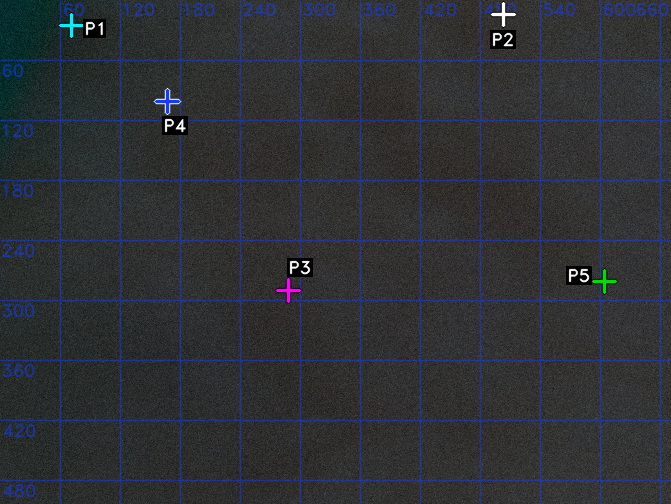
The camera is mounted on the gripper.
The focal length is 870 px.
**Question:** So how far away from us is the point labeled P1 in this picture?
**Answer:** 338 mm

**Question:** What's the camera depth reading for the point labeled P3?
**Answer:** 286 mm

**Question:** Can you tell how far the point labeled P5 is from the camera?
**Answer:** 305 mm

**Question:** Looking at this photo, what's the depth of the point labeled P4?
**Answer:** 323 mm

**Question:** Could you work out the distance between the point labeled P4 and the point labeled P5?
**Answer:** 167 mm

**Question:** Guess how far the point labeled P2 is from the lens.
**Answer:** 370 mm

